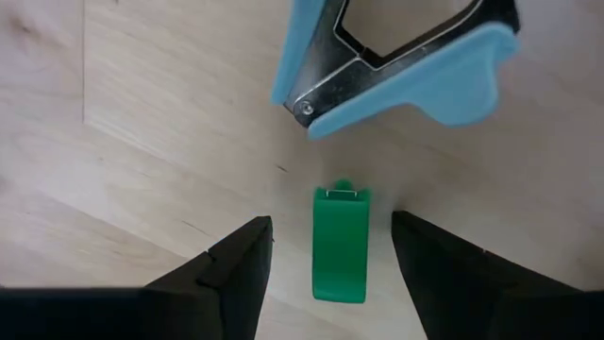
Looking at this photo, what's the depth of the tiny green block? A rough figure will do. Tell me briefly.
Answer: Looks like 0.09 m.
